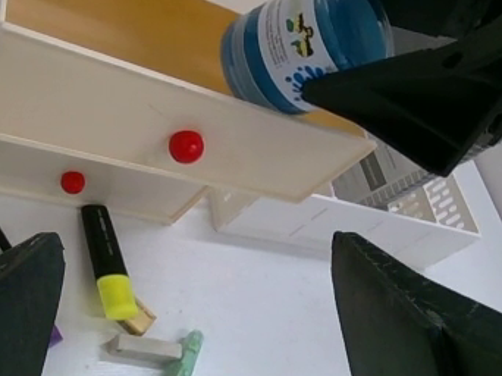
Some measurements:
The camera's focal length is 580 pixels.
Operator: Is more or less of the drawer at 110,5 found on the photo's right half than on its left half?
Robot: less
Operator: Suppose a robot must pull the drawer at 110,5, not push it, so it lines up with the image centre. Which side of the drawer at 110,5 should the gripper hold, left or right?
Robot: right
